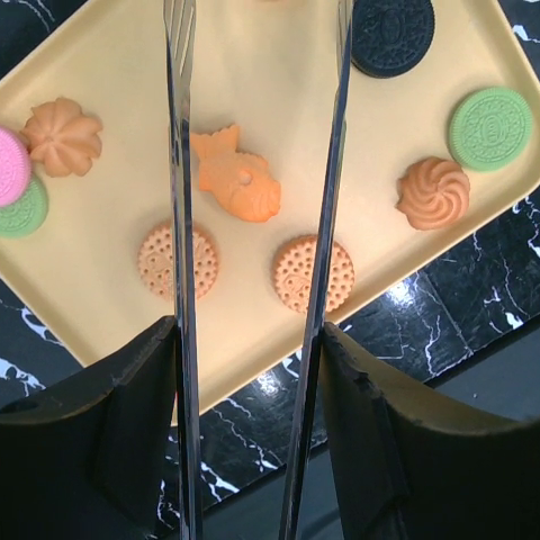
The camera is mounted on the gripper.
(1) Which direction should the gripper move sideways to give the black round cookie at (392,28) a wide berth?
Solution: left
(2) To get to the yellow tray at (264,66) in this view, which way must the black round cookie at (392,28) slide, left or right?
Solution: left
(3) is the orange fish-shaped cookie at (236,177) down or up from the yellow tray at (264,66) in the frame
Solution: down
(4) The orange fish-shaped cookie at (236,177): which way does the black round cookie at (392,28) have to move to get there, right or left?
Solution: left
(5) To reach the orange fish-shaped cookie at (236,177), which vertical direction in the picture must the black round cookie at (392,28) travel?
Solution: down
